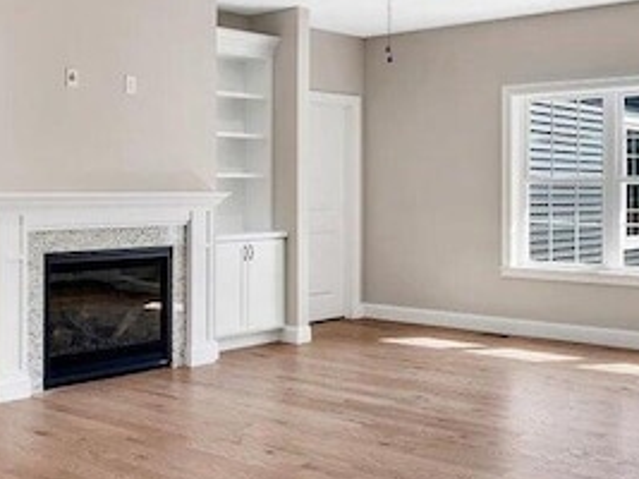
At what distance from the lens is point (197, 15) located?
6.61 m

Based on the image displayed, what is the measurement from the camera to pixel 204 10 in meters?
6.65

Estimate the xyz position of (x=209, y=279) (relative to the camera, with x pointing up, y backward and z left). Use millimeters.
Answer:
(-273, -6748, 759)

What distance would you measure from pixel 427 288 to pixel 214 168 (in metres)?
2.39

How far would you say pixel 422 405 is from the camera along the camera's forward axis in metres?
5.15

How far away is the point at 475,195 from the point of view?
7.72 m

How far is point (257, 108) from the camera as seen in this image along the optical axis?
24.9 ft

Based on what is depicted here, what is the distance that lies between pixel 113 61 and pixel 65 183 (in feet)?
2.84

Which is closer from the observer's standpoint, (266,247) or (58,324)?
(58,324)

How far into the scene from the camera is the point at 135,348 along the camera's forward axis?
21.1ft

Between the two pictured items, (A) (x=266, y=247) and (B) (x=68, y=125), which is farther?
(A) (x=266, y=247)

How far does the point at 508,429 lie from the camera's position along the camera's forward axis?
458cm

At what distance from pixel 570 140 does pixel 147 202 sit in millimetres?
3368

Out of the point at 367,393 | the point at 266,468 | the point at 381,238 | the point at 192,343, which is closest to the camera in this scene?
the point at 266,468

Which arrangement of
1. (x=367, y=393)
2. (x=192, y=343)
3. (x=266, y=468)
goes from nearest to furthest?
(x=266, y=468)
(x=367, y=393)
(x=192, y=343)

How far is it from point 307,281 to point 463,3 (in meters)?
2.66

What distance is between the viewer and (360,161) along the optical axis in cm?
854

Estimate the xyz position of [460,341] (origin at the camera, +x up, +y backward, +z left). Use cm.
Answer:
(-81, -725, -114)

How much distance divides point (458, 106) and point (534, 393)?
3226mm

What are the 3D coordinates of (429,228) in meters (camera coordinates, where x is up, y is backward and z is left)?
(0.10, -8.06, -0.99)

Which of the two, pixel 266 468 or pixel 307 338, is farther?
pixel 307 338

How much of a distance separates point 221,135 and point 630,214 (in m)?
3.26

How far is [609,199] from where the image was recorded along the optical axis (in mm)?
6965
